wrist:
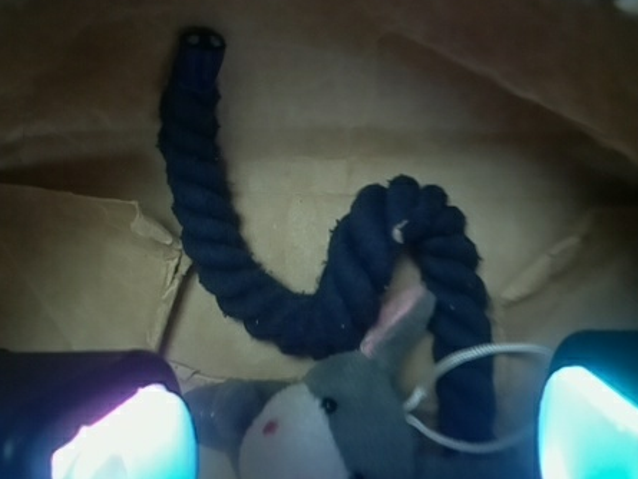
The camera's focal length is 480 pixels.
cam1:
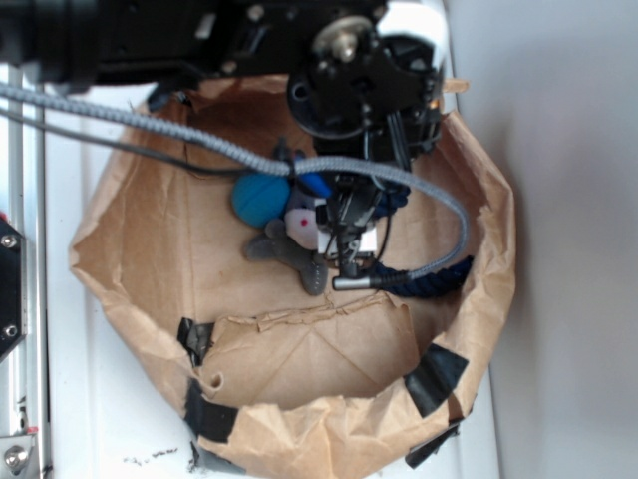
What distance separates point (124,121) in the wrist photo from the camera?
15.3 cm.
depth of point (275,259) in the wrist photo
15.1 cm.
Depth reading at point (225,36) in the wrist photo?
12.6 cm.
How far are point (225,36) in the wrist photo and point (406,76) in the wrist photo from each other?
5.2 cm.
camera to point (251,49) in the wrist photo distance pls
13.0 cm.
